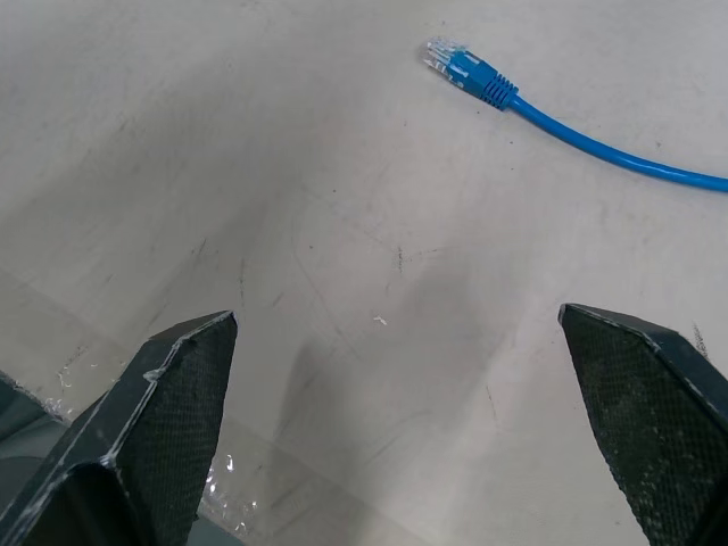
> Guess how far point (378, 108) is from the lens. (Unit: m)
0.165
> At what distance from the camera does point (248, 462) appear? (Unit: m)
0.113
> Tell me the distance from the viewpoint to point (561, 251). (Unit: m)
0.147
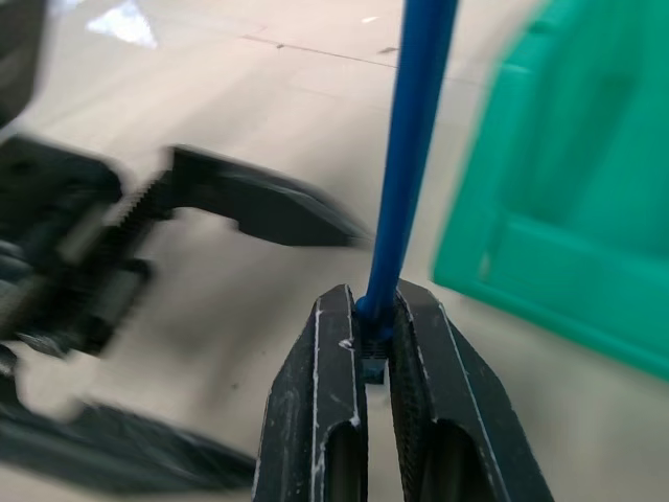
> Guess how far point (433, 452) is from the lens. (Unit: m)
0.061
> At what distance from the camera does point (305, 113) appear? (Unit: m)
0.233
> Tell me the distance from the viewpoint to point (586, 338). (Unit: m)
0.112
